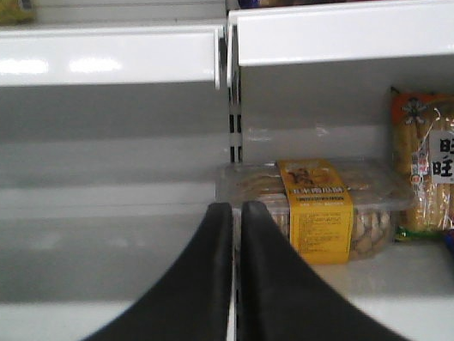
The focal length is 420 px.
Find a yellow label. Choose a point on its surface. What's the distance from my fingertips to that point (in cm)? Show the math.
Where the fingertips would meet: pixel (234, 234), depth ~ 12.0 cm
Yellow label: pixel (318, 197), depth ~ 49.8 cm
Forward = object depth - fingertip depth = 49.8 - 12.0 = 37.8 cm
Right of the fingertips ~ 10.0 cm
Down from the fingertips ~ 5.1 cm
Straight-line distance = sqrt(forward**2 + right**2 + down**2) = sqrt(37.8**2 + 10.0**2 + 5.1**2) = 39.4 cm
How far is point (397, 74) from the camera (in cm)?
60.2
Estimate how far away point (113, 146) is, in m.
0.645
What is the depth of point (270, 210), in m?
0.493
